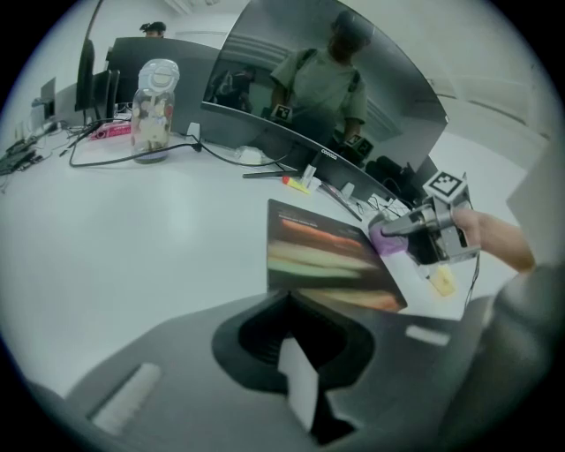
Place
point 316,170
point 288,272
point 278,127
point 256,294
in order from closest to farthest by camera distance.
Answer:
point 256,294 < point 288,272 < point 278,127 < point 316,170

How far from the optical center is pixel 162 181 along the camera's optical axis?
154mm

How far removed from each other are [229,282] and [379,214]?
1.009 ft

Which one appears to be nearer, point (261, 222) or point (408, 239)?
point (261, 222)

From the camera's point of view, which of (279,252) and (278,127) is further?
(278,127)

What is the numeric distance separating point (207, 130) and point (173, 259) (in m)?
0.403

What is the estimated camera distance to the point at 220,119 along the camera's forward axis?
0.935ft

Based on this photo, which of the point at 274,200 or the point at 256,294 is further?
the point at 274,200

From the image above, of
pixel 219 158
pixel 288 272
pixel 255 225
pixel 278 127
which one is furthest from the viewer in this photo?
pixel 219 158

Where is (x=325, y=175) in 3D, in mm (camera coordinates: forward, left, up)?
(425, -137, 173)

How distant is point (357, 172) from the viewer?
32.1 centimetres

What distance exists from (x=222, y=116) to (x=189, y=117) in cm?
11.2

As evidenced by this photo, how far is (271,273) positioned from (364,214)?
1.393ft

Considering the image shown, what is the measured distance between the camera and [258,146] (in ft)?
1.123

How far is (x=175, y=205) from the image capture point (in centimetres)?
13.6

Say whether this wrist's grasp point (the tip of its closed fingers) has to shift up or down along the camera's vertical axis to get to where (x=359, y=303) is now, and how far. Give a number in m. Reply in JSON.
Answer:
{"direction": "down", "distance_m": 0.040}

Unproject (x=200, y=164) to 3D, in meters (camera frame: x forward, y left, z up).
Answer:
(0.232, 0.171, 0.126)

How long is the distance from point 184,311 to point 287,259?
0.107 m

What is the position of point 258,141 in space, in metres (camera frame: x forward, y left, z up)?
(0.327, 0.073, 0.233)

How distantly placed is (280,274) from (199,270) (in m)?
0.075

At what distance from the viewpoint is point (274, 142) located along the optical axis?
32.4 cm

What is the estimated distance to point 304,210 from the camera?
9.73 inches

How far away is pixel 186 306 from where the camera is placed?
0.076m

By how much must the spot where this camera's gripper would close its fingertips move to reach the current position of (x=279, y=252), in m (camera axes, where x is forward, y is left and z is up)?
(0.038, 0.014, 0.023)

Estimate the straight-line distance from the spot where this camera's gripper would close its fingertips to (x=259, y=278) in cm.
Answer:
3.2

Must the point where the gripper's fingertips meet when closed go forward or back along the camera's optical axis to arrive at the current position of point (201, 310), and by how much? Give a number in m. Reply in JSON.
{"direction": "back", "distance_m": 0.030}

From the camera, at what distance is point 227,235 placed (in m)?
0.139
